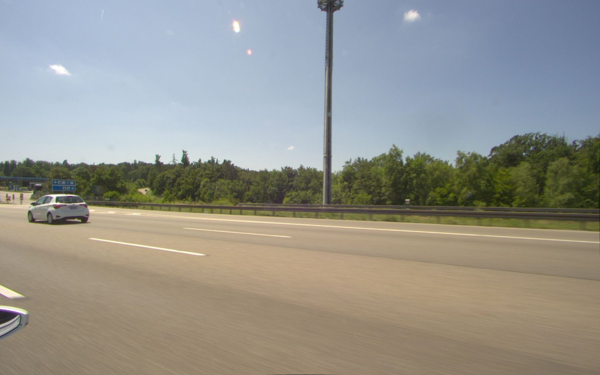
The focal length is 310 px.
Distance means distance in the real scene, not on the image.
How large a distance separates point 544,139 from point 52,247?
333ft

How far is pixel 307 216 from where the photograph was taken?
885 inches

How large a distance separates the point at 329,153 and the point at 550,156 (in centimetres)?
6423

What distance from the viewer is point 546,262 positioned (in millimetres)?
6726

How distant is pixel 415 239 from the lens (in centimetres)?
1030

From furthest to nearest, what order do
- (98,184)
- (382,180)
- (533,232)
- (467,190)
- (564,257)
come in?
(98,184) → (382,180) → (467,190) → (533,232) → (564,257)

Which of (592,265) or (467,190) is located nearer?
(592,265)

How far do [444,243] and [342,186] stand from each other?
44.6 meters

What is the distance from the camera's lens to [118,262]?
22.5ft

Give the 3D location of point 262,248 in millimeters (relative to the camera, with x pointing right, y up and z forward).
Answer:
(-1033, -1462, 8417)

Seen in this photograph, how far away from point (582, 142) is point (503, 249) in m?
90.7

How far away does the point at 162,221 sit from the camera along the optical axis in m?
17.1

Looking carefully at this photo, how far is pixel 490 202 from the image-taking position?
149 ft

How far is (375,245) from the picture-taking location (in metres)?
9.04

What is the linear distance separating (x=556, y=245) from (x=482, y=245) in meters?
2.33

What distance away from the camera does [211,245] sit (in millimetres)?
9062

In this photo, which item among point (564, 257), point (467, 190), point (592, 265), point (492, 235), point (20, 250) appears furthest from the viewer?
point (467, 190)

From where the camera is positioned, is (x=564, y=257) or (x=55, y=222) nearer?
(x=564, y=257)

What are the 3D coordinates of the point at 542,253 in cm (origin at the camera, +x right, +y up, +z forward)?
(608, -146, 770)

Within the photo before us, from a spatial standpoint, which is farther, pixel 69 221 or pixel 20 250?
pixel 69 221

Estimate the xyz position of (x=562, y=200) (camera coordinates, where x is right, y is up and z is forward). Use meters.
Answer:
(33.96, -0.94, 39.80)

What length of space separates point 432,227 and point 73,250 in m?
14.2

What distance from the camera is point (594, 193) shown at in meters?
60.2
